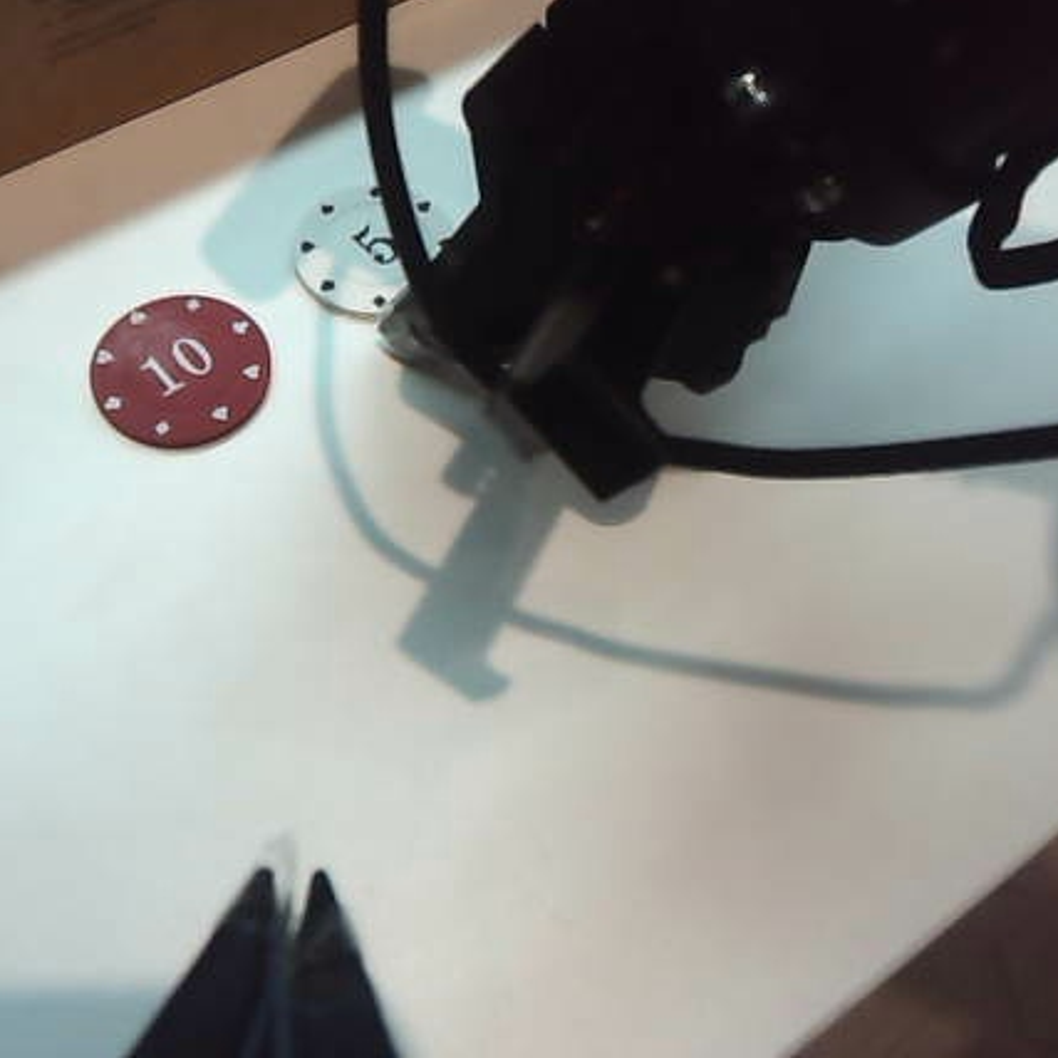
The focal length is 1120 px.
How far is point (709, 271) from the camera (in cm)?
15.8
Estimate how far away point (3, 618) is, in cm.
21.7
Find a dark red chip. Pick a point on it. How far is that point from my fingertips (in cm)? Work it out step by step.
Where the fingertips would meet: at (285, 917), depth ≈ 9.5 cm
Dark red chip: at (179, 375), depth ≈ 24.3 cm
Forward = object depth − fingertip depth = 24.3 − 9.5 = 14.8 cm
Right of the fingertips ≈ -3.7 cm
Down from the fingertips ≈ -5.8 cm
Straight-line distance = √(forward² + right² + down²) = √(14.8² + (-3.7)² + (-5.8)²) = 16.3 cm
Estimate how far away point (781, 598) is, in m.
0.220
